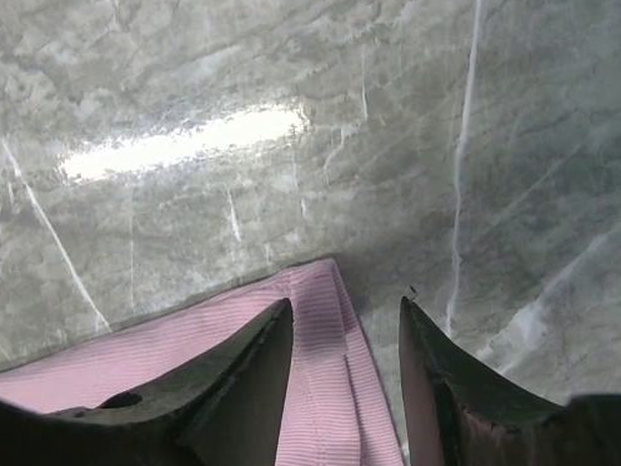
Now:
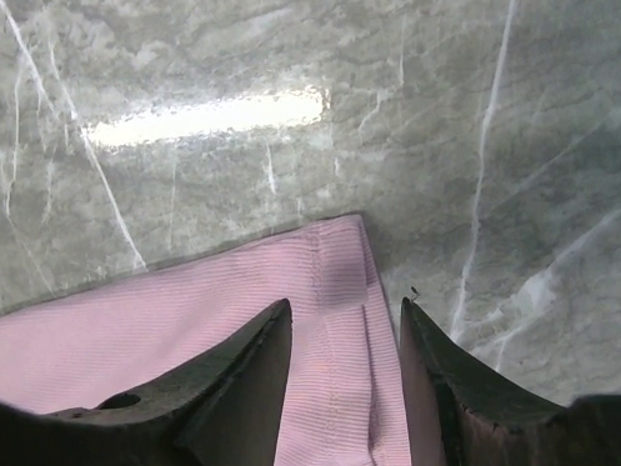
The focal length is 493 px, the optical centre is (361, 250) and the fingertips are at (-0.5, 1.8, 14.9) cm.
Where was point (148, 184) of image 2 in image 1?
[103, 239]
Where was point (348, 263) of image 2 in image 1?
[323, 313]
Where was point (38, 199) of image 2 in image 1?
out of view
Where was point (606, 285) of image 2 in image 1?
[600, 313]
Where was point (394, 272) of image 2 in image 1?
[374, 315]
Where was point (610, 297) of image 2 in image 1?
[604, 325]
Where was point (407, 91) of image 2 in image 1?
[373, 125]
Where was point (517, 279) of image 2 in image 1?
[505, 313]
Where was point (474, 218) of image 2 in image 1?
[454, 252]
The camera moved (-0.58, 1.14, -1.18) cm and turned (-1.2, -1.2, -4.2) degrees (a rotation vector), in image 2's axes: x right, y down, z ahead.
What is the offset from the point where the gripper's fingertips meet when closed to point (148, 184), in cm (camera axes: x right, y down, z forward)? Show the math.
Match in image 1: (103, 239)
Lens distortion: small
Corrected for the turn = (103, 239) rotated by (1.2, 1.2, 4.2) degrees = (118, 211)
Shift in x = 118 − 148 = -30 px
Pixels from centre = 118 − 361 = -243 px
Depth = (focal length × move right − pixels from centre × move ahead) ÷ shift = (493 × (-0.58) − (-243) × (-1.18)) ÷ (-30) = (-285.94 − 286.74) ÷ (-30) = -572.68 ÷ (-30) = 19.1 cm
Right of the camera = (x − centre x) × depth ÷ focal length = (148 − 361) × 19.1 ÷ 493 = -8.3 cm
Down from the camera = (y − centre y) × depth ÷ focal length = (184 − 250) × 19.1 ÷ 493 = -2.6 cm
From the fingertips = (right, down, depth) − fingertips = (-8.3, -2.6, 19.1) − (-0.5, 1.8, 14.9) = (-7.8, -4.4, 4.2) cm
Between the fingers? no
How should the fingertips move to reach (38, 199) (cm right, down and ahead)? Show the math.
Match in image 1: out of view, so can't triangulate
Depth ≈ 19.3 cm
Right of the camera ≈ -12.8 cm
Down from the camera ≈ -2.1 cm
From the fingertips = (right, down, depth) − fingertips = (-12.8, -2.1, 19.3) − (-0.5, 1.8, 14.9) = (-12.3, -3.9, 4.4) cm
Between the fingers? no
